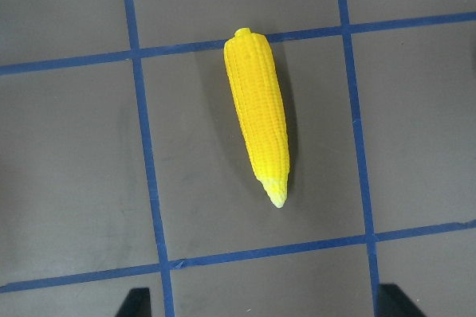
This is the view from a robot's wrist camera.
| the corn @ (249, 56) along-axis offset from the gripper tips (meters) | 0.214 |
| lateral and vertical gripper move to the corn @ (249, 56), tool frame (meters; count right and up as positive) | (0.001, 0.138) |
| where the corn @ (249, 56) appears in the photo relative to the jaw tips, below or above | above |
